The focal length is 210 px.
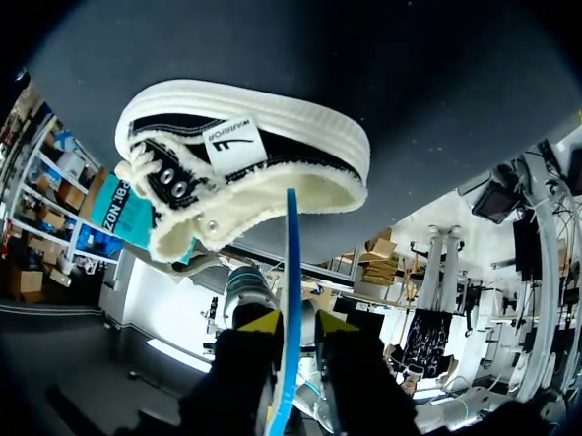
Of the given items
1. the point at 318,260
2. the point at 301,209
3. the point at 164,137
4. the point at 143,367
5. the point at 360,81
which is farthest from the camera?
the point at 143,367

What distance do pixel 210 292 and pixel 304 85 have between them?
3560 mm

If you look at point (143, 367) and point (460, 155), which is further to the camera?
point (143, 367)

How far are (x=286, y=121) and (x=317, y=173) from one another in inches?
1.59

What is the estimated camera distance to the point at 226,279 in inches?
116.01

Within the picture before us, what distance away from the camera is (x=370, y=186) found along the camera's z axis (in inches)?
8.00

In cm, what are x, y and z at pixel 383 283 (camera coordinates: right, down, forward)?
(140.6, 98.6, 280.4)

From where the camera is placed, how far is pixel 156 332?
2.848 meters

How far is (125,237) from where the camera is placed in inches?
14.31

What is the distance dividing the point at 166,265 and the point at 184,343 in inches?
90.03

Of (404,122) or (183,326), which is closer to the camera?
(404,122)

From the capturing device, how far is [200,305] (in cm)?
303.6

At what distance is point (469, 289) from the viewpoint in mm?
2362

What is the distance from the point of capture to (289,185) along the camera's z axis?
0.588 feet

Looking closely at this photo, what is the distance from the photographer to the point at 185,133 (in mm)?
126

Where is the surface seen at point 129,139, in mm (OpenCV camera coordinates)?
(-144, -74, 133)

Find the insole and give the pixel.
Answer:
(291, 246)

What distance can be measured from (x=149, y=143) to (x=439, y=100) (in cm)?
21.1
